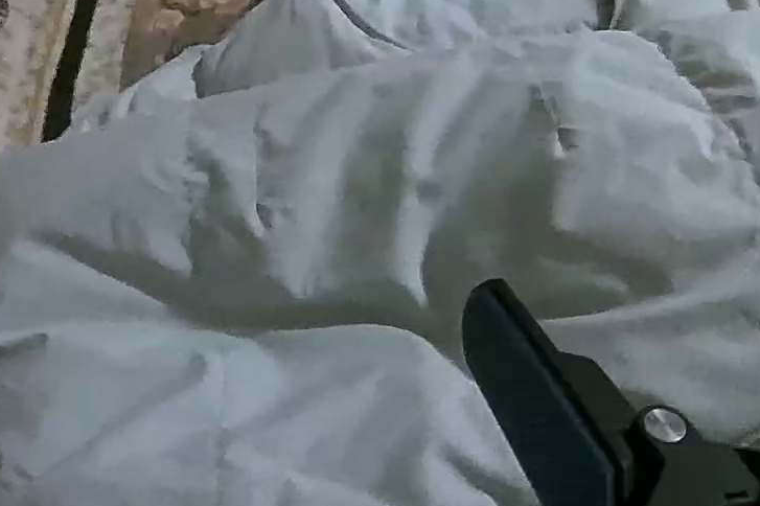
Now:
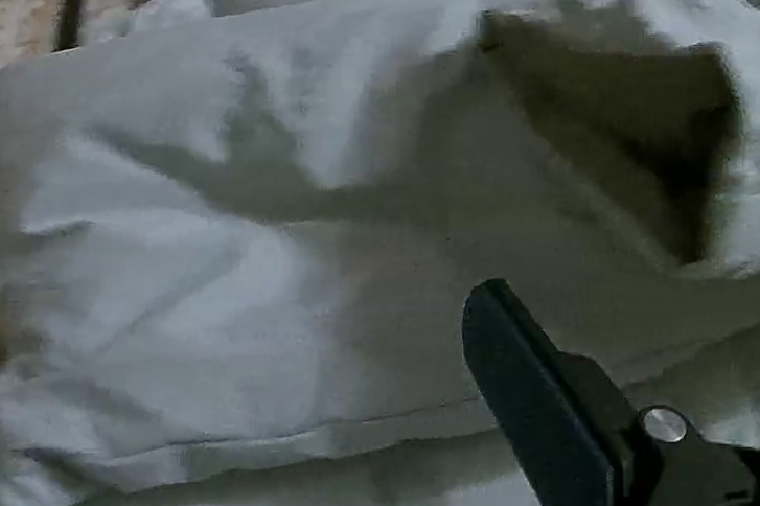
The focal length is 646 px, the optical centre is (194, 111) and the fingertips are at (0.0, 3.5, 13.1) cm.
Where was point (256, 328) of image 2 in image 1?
[209, 454]
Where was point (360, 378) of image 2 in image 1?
[329, 505]
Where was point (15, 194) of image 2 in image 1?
out of view
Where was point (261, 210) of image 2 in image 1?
[226, 321]
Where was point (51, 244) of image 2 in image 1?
[13, 356]
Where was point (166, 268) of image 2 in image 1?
[127, 382]
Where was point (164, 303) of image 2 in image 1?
[123, 419]
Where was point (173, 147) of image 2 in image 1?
[133, 256]
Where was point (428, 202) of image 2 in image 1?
[409, 308]
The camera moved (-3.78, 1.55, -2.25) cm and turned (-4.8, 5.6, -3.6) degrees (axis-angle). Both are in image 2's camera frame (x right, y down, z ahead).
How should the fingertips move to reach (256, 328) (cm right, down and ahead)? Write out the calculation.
Same point in image 1: (209, 454)
Lens distortion: large, but it mostly cancels out here
With the camera's turn undone = (209, 454) rotated by (4.8, -5.6, 3.6) degrees = (127, 387)
Disparity in x = 127 - 256 = -129 px
Pixels from centre = 127 - 194 = -67 px
Depth = (focal length × move right - pixels from centre × move ahead) / disparity = (646 × (-3.78) - (-67) × (-2.25)) / (-129) = (-2441.88 - 150.75) / (-129) = -2592.63 / (-129) = 20.1 cm
Right of the camera ≈ 2.0 cm
Down from the camera ≈ 7.1 cm
From the fingertips = (right, down, depth) - fingertips = (2.0, 7.1, 20.1) - (0.0, 3.5, 13.1) = (2.0, 3.6, 7.0) cm
Between the fingers? no
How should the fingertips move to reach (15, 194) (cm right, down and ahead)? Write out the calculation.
Same point in image 1: out of view, so can't triangulate
Depth by eye ≈ 24.5 cm
Right of the camera ≈ -7.0 cm
Down from the camera ≈ 3.3 cm
From the fingertips = (right, down, depth) - fingertips = (-7.0, 3.3, 24.5) - (0.0, 3.5, 13.1) = (-7.0, -0.2, 11.4) cm
Between the fingers? no
